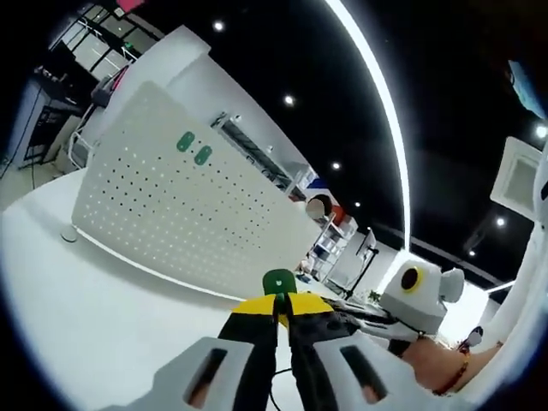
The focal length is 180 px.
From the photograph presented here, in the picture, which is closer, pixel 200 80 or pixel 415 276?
pixel 415 276

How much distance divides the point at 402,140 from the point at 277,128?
2.277 metres

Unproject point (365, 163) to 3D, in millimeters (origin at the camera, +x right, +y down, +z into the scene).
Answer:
(1738, -927, 3261)

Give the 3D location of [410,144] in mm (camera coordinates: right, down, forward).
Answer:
(1976, -974, 2052)

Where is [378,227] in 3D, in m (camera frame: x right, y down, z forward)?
(3.406, 0.618, 5.525)

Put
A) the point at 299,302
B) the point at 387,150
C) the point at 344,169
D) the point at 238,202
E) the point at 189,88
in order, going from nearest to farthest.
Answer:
1. the point at 299,302
2. the point at 238,202
3. the point at 189,88
4. the point at 387,150
5. the point at 344,169

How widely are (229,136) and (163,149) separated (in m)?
2.590

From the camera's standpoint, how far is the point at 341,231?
4.661 meters

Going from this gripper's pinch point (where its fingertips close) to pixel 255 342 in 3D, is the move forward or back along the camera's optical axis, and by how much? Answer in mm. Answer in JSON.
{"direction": "back", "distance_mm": 65}

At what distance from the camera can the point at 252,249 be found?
517mm

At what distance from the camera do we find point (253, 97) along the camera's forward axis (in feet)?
8.908

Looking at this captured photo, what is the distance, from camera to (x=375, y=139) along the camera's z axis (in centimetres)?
255.2

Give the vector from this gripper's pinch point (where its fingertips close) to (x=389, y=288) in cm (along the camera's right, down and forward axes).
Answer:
(12.2, 3.6, 3.2)

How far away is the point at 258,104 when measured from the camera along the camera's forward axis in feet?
9.201

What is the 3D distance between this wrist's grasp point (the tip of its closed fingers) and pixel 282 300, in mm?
17

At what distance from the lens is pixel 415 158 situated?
2.204 metres

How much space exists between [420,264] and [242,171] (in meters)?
0.399

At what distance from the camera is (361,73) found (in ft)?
5.278

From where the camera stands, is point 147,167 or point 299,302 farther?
point 147,167

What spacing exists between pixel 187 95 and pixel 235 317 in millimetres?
2960

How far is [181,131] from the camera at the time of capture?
1.027ft

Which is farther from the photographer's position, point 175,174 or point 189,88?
point 189,88

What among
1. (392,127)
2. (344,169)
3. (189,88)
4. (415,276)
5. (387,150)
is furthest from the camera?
(344,169)

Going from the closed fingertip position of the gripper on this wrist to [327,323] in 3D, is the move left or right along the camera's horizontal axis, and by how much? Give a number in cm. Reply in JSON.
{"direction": "right", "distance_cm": 2.3}

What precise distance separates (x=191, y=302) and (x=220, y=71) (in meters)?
3.141

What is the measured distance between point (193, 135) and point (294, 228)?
410mm

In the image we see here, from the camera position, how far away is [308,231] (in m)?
0.639
